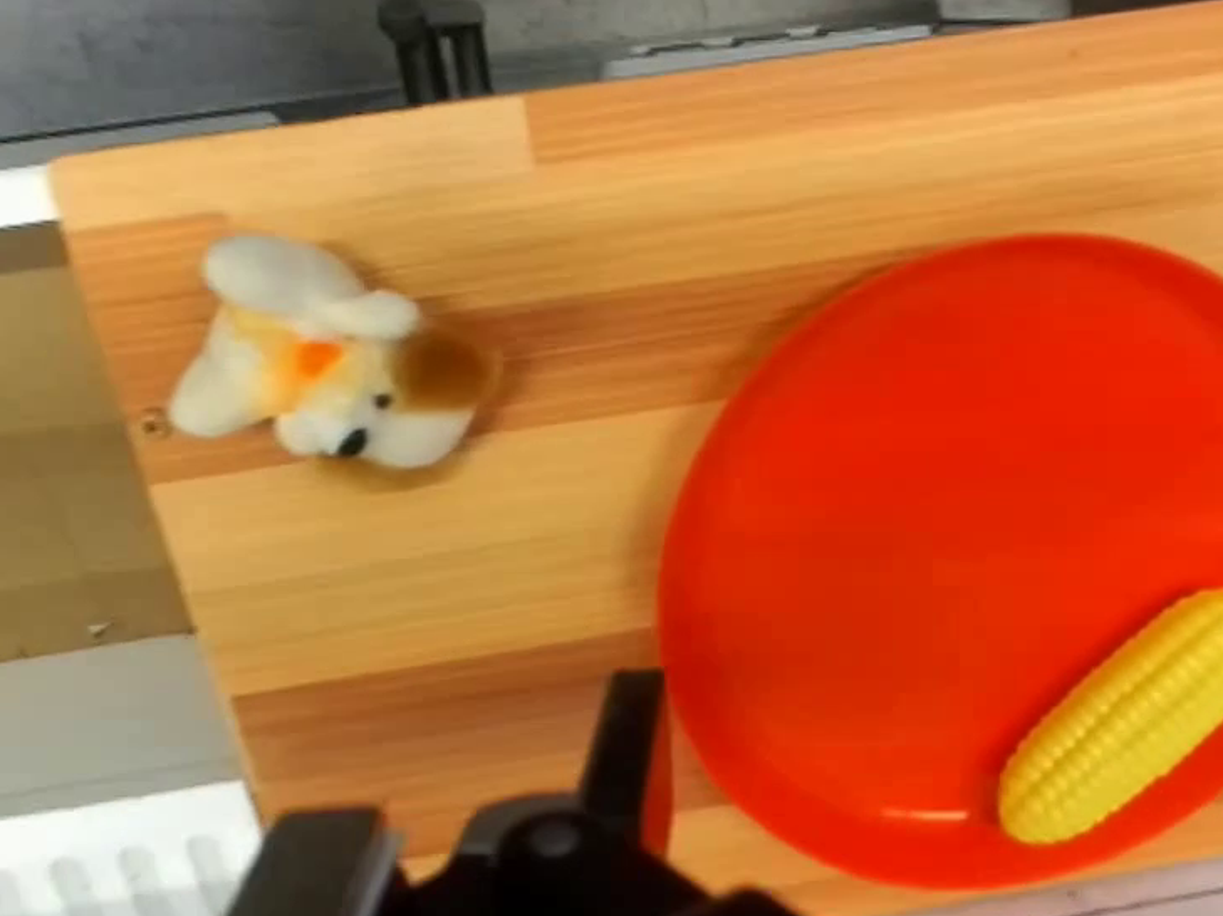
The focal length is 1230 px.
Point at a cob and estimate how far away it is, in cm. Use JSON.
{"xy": [1136, 717], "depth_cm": 34.0}
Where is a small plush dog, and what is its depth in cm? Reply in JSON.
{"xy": [338, 364], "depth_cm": 26.5}
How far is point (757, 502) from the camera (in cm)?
32.4
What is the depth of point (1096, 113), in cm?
30.2
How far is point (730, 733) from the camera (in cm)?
34.5
